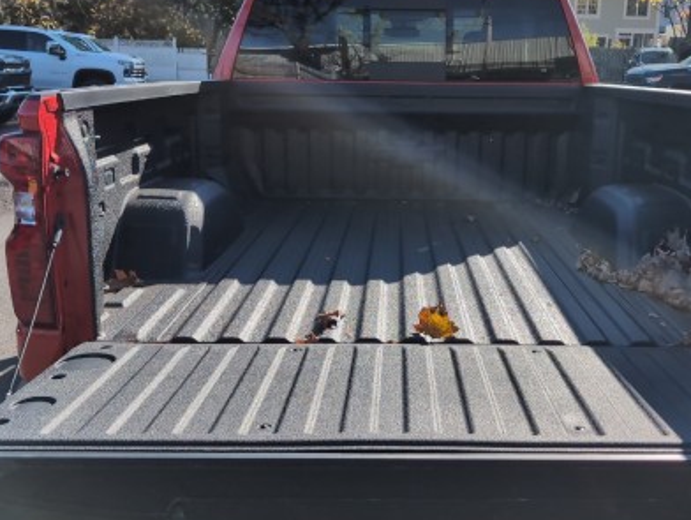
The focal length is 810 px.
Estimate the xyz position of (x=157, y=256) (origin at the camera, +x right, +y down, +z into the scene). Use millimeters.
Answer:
(-815, -18, 3603)

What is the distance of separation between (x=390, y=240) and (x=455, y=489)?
233 cm

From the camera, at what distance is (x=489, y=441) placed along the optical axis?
2.14 meters

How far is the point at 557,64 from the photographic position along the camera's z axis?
4749 millimetres

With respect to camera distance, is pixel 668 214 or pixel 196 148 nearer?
pixel 668 214

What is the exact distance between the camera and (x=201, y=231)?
3753 millimetres

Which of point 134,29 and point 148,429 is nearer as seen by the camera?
point 148,429

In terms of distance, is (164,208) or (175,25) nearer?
(164,208)

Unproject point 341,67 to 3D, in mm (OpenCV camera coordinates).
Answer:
(-25, -1165, 4866)

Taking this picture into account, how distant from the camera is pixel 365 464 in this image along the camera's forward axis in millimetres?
2081

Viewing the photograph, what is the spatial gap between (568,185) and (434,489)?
10.3ft

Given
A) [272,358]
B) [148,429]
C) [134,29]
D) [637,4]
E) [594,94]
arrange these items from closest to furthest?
[148,429] → [272,358] → [594,94] → [134,29] → [637,4]

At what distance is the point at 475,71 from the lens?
4.79 m

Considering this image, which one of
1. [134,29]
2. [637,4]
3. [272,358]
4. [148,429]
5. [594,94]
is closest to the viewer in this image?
[148,429]

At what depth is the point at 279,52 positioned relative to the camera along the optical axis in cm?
485

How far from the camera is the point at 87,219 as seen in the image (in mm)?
2993

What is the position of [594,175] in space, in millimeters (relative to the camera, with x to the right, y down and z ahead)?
(1425, -483, 4503)

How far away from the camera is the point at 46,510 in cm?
219

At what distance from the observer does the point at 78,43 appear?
21.4 metres

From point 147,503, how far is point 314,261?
1.92 meters

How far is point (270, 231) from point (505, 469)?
2589 mm

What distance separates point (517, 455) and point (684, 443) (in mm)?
468

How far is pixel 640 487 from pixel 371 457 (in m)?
0.70
